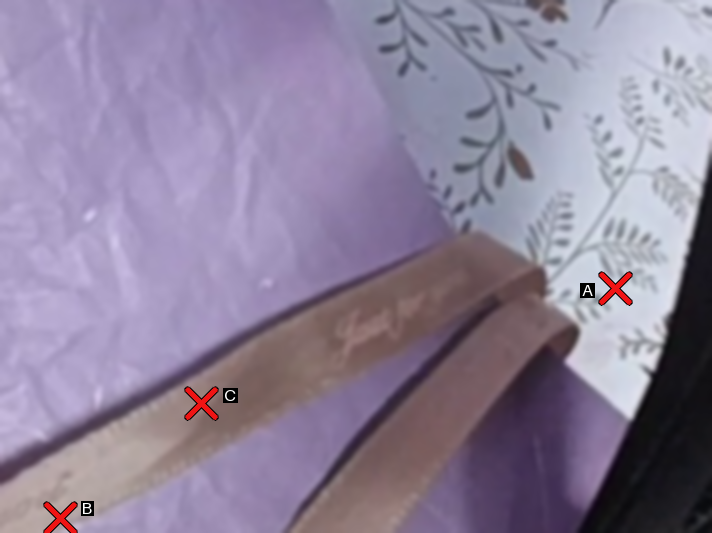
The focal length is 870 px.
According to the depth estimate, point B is 3.3 inches from the camera.
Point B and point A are 6.9 inches apart.
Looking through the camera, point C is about 3.9 inches away.
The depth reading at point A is 9.0 inches.
